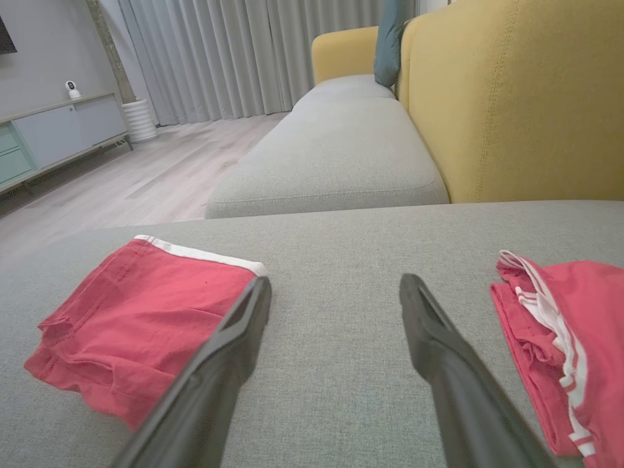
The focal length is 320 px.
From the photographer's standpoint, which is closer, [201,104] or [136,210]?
[136,210]

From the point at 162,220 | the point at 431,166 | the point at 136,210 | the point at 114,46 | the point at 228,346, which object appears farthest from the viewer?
the point at 114,46

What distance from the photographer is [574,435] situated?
17.0cm

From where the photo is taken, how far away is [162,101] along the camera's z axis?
3.974m

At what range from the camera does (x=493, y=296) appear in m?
0.284

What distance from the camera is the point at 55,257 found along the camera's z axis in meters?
0.533

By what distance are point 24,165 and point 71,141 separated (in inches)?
16.88

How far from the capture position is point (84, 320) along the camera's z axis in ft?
0.858

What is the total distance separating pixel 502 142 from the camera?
0.534 metres

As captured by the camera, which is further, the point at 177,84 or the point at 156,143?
the point at 177,84

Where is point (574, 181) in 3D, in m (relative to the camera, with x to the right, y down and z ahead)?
(0.460, -0.094, 0.533)

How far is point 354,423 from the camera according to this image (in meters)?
0.214

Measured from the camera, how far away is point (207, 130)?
3408 millimetres

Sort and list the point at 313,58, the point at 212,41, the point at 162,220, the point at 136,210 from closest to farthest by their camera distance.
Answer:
the point at 162,220 < the point at 136,210 < the point at 313,58 < the point at 212,41

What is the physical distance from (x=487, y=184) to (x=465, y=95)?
0.171 meters

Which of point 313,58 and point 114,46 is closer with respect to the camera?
point 313,58

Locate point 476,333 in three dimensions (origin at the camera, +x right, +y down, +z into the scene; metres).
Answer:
(0.140, 0.084, 0.257)

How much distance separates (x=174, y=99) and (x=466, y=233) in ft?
14.032

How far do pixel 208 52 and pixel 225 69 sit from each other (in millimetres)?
225

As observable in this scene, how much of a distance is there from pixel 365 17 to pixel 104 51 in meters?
2.495

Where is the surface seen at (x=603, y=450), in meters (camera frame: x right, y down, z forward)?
(0.164, 0.121, 0.154)

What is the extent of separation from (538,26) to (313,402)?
0.582 m

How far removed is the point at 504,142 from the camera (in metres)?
0.532
